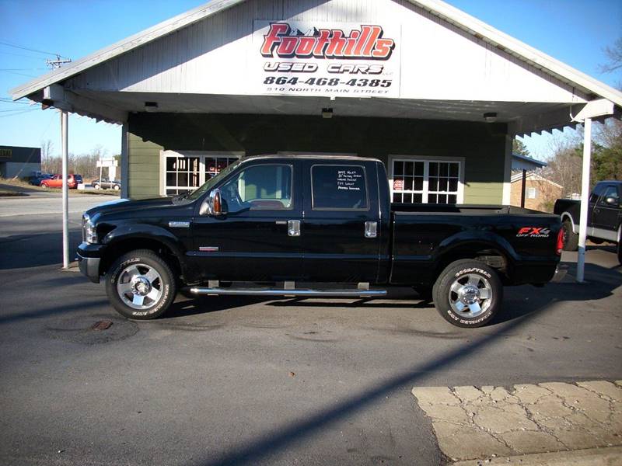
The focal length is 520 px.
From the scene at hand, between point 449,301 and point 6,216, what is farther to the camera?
point 6,216

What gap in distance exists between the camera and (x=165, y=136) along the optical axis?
12.6 meters

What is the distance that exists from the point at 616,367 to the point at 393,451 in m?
3.11

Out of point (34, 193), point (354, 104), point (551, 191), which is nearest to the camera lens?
point (354, 104)

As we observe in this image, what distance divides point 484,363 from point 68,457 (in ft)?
12.8

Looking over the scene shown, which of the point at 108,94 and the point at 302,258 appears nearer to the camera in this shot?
the point at 302,258

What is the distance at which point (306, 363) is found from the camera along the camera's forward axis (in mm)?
5207

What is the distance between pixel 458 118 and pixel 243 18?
5.81 meters

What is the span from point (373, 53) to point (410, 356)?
5.61 m

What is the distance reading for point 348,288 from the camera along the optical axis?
6.65 metres

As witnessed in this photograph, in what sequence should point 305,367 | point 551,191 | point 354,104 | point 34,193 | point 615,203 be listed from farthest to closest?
1. point 34,193
2. point 551,191
3. point 615,203
4. point 354,104
5. point 305,367

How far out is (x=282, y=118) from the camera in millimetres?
12555

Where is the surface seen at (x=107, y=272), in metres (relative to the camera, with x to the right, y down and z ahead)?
(-2.50, 0.49, 6.41)

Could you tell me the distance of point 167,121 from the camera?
494 inches

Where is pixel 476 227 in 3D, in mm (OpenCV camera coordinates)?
(2061, -72, 6461)

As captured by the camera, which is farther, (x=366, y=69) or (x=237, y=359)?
(x=366, y=69)

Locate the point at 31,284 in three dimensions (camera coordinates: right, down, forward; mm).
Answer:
(-4553, 842, 8477)

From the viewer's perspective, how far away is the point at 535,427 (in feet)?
12.9

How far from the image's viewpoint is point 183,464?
3354 millimetres

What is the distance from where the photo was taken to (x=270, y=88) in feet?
29.6

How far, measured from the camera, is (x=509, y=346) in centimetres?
597

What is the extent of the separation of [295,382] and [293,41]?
20.7 feet

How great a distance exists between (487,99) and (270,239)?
17.1 ft
